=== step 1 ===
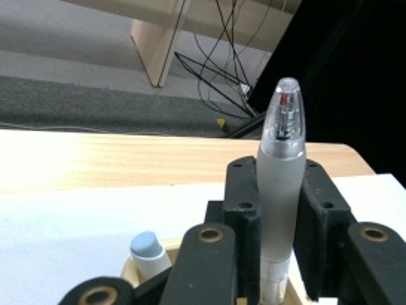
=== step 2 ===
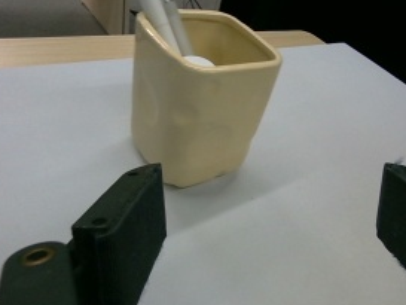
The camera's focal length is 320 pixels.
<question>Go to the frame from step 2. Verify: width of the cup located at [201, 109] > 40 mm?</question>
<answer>yes</answer>
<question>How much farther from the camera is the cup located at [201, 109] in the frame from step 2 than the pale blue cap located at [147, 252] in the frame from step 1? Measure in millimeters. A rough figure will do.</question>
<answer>72 mm</answer>
